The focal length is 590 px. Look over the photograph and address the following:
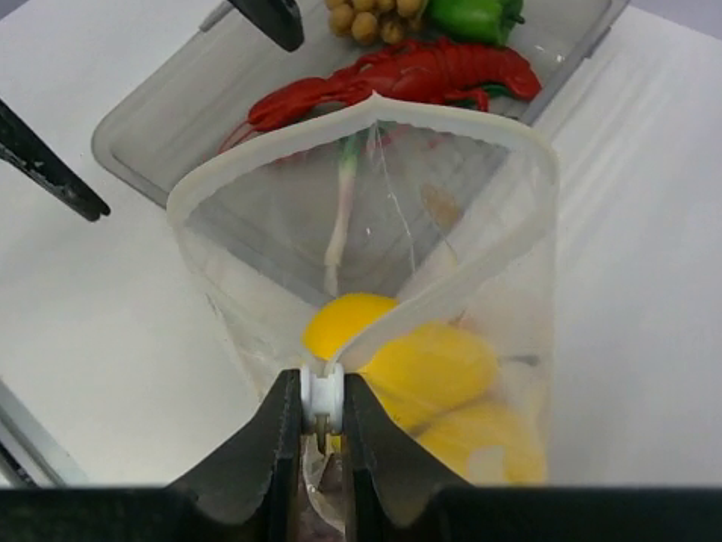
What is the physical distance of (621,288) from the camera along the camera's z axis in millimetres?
493

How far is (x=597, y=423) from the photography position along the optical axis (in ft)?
1.440

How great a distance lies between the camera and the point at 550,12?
604mm

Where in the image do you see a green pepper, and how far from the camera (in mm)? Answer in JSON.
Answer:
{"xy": [476, 0], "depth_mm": 571}

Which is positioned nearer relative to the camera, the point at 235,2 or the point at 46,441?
the point at 235,2

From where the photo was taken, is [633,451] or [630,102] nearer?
[633,451]

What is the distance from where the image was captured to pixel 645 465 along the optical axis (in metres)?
0.422

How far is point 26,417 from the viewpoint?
1.530 feet

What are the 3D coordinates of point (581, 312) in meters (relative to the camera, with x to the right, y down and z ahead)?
(0.177, 0.034, 0.484)

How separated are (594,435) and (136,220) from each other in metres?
0.439

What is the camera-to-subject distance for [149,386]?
1.557ft

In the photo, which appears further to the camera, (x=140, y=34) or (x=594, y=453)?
(x=140, y=34)

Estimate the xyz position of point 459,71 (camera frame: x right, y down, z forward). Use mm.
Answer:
(92, -186, 572)

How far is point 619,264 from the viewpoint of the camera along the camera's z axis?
504 mm

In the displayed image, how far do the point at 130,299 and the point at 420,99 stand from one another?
0.323m

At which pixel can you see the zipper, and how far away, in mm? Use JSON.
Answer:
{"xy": [324, 388], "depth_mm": 130}

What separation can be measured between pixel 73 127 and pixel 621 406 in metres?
0.595

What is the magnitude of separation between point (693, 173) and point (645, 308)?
149mm

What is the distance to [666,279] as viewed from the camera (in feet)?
1.623
